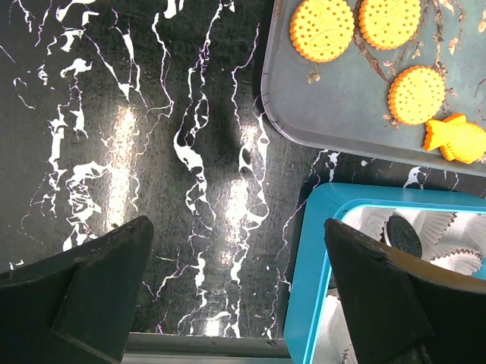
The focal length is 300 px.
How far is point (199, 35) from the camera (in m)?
0.221
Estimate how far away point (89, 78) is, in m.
0.216
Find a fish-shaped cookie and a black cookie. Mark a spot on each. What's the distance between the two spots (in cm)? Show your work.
Fish-shaped cookie: pixel (456, 139), depth ≈ 25.8 cm
Black cookie: pixel (400, 234), depth ≈ 26.7 cm
Gap across the image ≈ 9.7 cm
Depth gap = 26.7 − 25.8 = 0.9 cm
Distance = √(gap across the image² + depth gap²) = √(9.7² + 0.9²) = 9.7 cm
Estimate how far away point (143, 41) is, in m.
0.216
